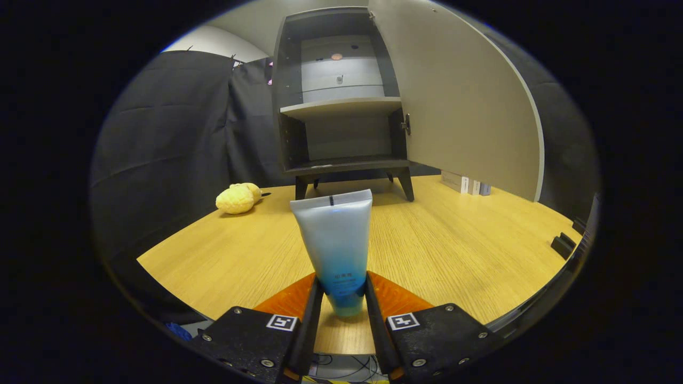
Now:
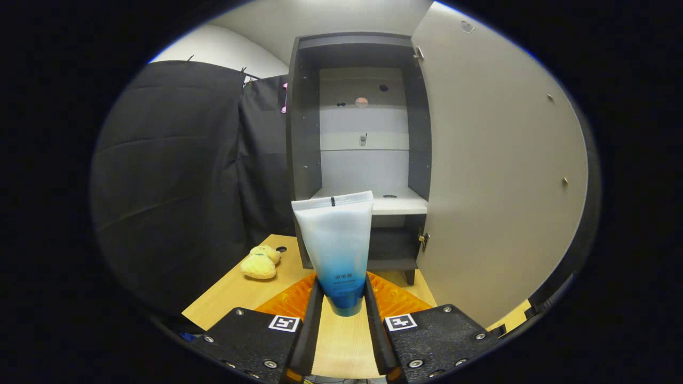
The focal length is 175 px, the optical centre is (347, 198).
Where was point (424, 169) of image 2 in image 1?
[395, 84]
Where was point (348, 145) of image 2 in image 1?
[327, 85]
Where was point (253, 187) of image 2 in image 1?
[241, 148]
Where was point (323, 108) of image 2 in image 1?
[304, 63]
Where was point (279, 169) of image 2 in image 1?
[266, 127]
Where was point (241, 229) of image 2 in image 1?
hidden
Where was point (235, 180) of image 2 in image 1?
[223, 143]
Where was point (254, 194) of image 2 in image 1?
[241, 154]
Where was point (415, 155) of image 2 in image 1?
[387, 83]
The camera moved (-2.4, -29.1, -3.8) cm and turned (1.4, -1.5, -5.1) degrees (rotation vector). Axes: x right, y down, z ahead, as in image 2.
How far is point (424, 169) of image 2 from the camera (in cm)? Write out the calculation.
In image 1: (395, 84)
Lens distortion: too large to triangulate
Depth ≈ 46.2 cm
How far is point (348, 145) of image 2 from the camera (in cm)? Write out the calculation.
In image 1: (327, 85)
Lens distortion: too large to triangulate
Depth ≈ 62.5 cm
